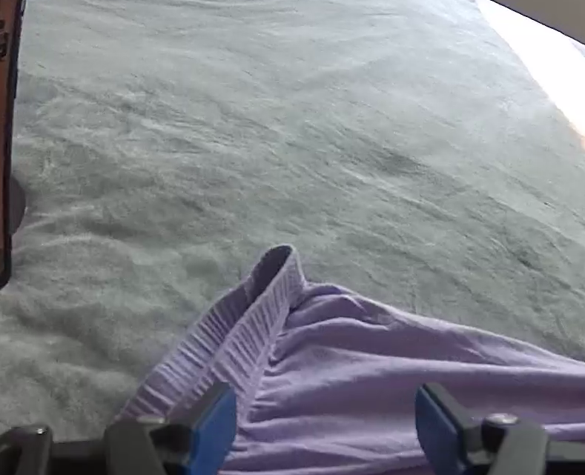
| range to the waistband at (227, 334) | 226 mm. |
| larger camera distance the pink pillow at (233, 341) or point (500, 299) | No pink pillow visible. |
| estimated 3D distance, point (544, 0) to point (331, 53) | 2022 mm. |
| point (136, 180) ↔ point (458, 75) distance | 482 mm. |
